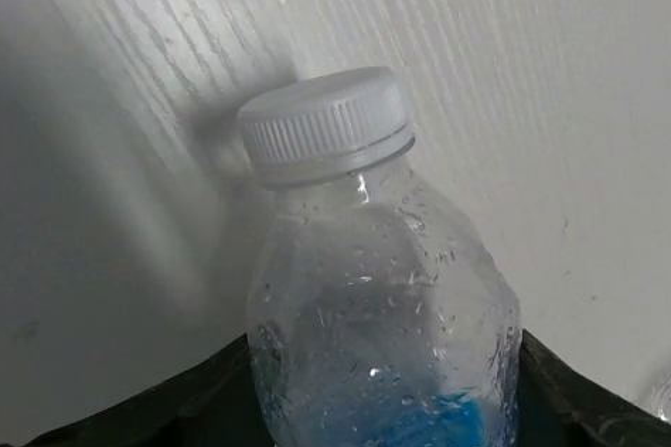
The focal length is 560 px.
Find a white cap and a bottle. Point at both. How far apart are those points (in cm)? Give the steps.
White cap: pixel (329, 128), depth: about 9.5 cm
Bottle: pixel (385, 333), depth: about 10.1 cm
Offset in the image plane: about 3.7 cm
Depth offset = 10.1 - 9.5 = 0.6 cm
Straight-line distance = sqrt(offset in the image plane^2 + depth offset^2) = sqrt(3.7^2 + 0.6^2) = 3.7 cm
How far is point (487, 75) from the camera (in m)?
0.166
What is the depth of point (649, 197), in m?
0.216
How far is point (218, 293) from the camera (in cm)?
14.5
